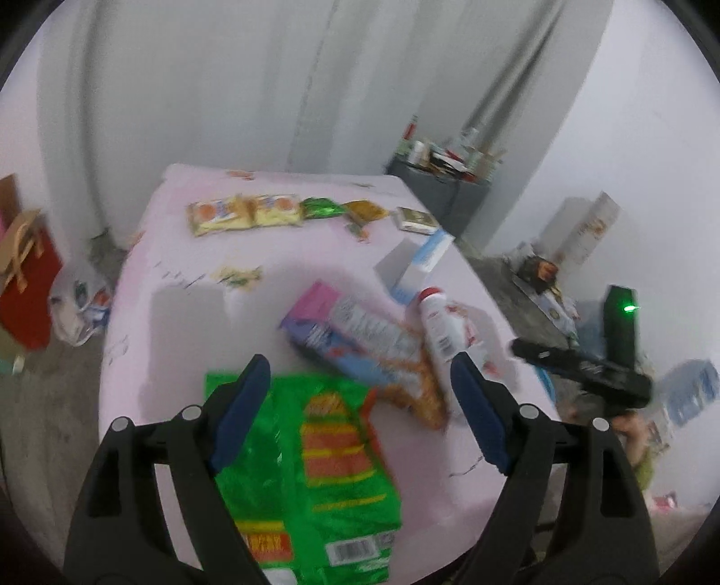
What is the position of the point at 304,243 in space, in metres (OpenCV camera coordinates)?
(-0.090, -0.070, 0.437)

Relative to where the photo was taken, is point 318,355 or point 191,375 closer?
point 191,375

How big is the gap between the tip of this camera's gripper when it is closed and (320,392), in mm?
145

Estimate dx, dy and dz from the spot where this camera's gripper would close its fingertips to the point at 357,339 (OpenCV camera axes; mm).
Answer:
(-3, 27, 198)

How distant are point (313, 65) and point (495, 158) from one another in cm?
98.7

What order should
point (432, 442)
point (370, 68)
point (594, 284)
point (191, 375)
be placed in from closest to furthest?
1. point (191, 375)
2. point (432, 442)
3. point (370, 68)
4. point (594, 284)

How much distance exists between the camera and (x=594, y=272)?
129.7 cm

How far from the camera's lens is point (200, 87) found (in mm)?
582

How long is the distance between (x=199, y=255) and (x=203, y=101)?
2.158 feet

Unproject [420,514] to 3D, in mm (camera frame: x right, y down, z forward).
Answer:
(61, 234, 209)

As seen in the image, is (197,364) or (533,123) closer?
(197,364)

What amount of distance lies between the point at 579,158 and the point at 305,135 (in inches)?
61.11

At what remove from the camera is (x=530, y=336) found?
4.033ft

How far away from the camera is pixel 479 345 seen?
297mm

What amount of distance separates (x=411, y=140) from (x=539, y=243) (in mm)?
1214

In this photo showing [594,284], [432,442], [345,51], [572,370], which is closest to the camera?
[572,370]

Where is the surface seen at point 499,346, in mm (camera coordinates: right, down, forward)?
(231, 98, 413)

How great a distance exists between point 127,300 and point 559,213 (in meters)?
2.16

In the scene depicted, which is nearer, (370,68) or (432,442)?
(432,442)

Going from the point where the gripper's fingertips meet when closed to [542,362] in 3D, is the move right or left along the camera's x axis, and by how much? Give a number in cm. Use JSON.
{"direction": "right", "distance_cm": 15.8}

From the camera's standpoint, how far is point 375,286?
41.8cm

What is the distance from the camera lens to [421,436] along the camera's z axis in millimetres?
275

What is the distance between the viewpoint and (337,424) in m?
0.24

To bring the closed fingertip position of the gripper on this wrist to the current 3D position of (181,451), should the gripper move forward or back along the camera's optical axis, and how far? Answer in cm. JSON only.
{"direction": "back", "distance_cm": 7.8}

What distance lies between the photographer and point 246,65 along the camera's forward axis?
23.37 inches

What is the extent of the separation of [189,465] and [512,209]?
1.63 meters

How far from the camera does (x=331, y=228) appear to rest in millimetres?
487
